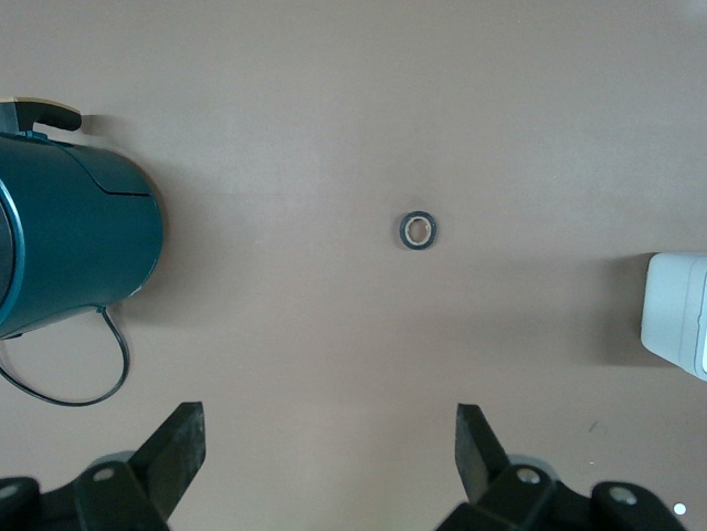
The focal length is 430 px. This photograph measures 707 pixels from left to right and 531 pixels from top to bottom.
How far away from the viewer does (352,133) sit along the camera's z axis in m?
0.595

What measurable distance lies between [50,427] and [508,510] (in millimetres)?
805

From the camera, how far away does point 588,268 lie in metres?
0.605

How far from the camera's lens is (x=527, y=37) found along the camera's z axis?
1.862 feet

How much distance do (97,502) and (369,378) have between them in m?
0.561

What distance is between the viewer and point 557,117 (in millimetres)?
580

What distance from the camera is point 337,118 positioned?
593mm

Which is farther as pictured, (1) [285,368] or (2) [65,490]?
(1) [285,368]

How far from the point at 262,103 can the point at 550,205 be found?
427 millimetres

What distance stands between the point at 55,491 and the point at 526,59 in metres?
0.651

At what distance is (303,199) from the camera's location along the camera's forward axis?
24.02 inches

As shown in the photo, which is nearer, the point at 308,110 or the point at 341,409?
the point at 308,110

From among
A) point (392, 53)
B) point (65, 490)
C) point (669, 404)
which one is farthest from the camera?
point (669, 404)

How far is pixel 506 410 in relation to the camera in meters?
0.637

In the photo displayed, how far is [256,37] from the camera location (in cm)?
58.3

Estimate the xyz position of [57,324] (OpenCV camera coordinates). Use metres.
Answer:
(-0.458, 0.083, 0.650)

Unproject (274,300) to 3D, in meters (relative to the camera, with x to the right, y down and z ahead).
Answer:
(-0.121, 0.044, 0.631)

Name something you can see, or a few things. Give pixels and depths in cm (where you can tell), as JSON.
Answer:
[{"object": "dark tape ring", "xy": [419, 231]}, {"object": "large dark teal round container", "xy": [66, 249], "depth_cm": 43.0}]
